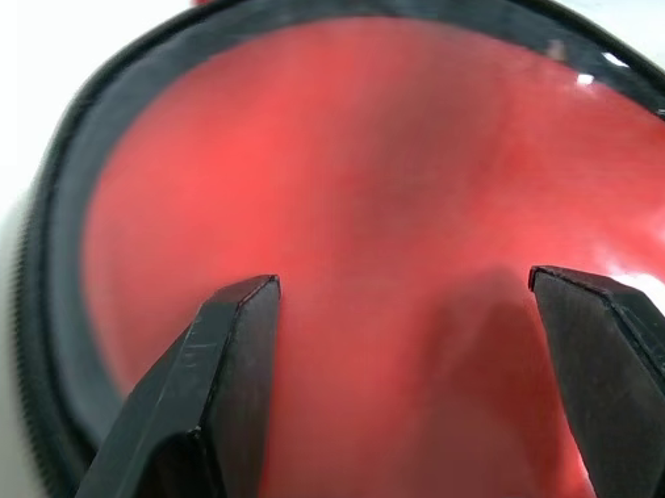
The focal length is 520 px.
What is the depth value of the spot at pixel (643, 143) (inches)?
approximately 5.4 inches

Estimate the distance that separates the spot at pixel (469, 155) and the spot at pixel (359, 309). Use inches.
approximately 2.1 inches

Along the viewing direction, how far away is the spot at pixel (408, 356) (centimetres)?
approximately 10.5 centimetres

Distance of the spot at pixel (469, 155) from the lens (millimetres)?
approximately 132 millimetres

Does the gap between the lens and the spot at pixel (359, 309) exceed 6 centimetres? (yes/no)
yes

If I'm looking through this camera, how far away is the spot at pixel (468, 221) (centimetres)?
approximately 12.3 centimetres

